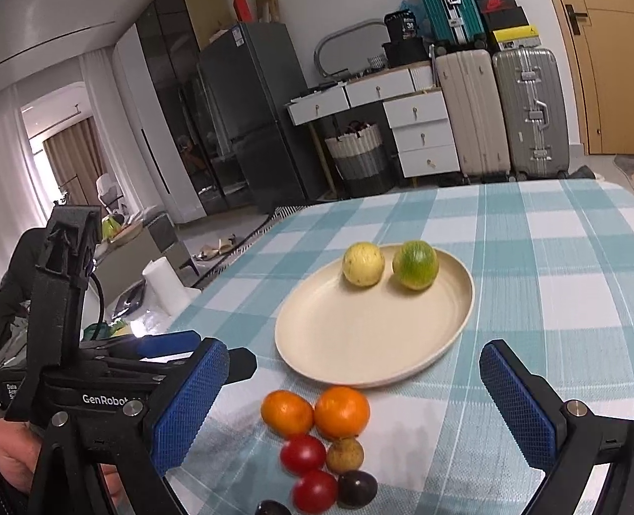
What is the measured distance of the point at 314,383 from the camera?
262 millimetres

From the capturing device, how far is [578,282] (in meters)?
0.220

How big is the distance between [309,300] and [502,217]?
0.288 metres

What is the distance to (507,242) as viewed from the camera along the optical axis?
0.321 meters

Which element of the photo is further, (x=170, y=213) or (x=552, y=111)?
(x=170, y=213)

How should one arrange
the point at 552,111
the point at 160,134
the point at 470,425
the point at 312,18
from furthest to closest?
1. the point at 160,134
2. the point at 312,18
3. the point at 552,111
4. the point at 470,425

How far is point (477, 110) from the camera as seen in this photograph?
134.0 cm

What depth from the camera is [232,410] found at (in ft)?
0.863

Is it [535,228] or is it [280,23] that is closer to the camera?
[535,228]

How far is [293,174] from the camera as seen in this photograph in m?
2.184

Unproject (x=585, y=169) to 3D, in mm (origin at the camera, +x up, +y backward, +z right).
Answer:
(488, -1111, 1416)

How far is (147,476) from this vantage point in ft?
0.148

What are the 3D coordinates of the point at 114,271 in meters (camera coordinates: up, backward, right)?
(-0.058, -1.103, -0.872)

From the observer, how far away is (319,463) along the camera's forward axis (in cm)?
17.3

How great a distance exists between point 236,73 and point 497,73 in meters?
1.711

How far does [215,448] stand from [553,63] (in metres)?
1.855

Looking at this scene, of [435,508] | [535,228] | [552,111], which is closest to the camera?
[435,508]

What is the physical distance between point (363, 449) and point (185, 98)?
2983mm

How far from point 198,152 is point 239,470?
2.984 metres

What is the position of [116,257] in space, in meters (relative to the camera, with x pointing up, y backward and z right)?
(0.003, -1.118, -0.874)

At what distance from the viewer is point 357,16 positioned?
1.680 meters

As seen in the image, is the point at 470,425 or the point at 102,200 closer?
the point at 470,425

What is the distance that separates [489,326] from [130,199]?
12.656 ft
